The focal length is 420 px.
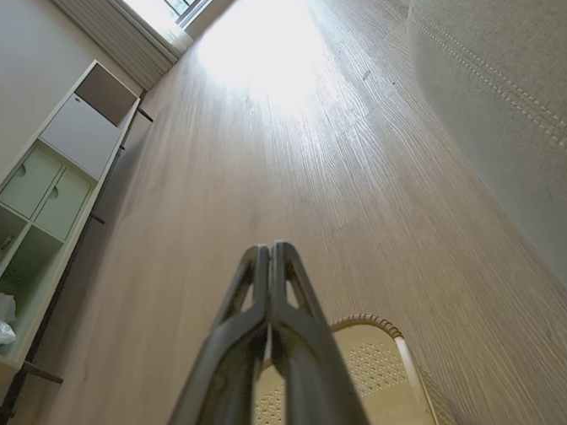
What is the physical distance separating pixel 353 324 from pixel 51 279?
4.200 feet

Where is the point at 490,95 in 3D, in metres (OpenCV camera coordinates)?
(0.152, -0.086, 0.307)

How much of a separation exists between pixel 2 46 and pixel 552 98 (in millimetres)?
2888

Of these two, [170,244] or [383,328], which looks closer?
[383,328]

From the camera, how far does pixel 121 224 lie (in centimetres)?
178.5

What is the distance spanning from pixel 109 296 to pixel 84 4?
8.301 ft

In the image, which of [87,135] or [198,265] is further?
[87,135]

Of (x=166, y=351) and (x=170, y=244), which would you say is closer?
(x=166, y=351)

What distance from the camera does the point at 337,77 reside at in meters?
1.195

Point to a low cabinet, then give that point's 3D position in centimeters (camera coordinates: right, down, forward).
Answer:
(6, 239), at (-99.1, 9.6, 144.7)

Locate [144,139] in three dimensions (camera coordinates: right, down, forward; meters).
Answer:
(-0.833, -0.437, 2.446)

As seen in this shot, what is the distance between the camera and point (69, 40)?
2.864 m

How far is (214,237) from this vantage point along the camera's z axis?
3.768ft

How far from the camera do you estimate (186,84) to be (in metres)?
2.569

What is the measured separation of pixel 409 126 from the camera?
0.857 meters

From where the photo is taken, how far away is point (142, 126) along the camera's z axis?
105.06 inches

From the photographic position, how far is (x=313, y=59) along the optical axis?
1396 millimetres

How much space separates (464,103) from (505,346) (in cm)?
31.3
